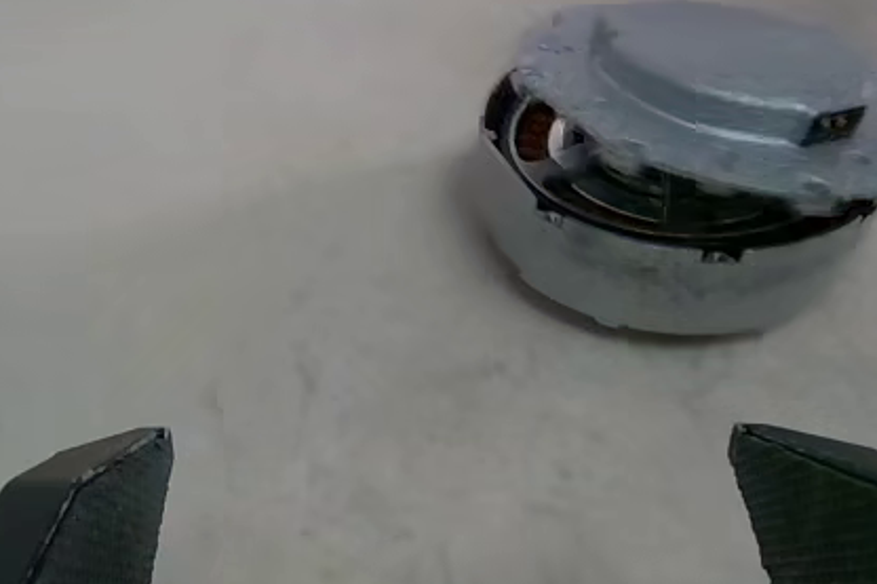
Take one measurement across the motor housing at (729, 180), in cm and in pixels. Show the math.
True size ≈ 8.4 cm
Opposite edges: (480, 118), (871, 216)
Apparent size = √((871 - 480)² + (216 - 118)²) = 403 px
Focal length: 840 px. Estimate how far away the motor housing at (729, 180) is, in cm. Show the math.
Depth = focal length × true size / apparent size = 840 × 8.4 / 403 = 17.5 cm
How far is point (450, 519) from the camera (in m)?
0.159
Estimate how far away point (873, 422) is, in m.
0.169
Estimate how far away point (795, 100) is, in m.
0.160
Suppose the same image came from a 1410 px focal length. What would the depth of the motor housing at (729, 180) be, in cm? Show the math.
Depth = focal length × true size / apparent size = 1410 × 8.4 / 403 = 29.4 cm
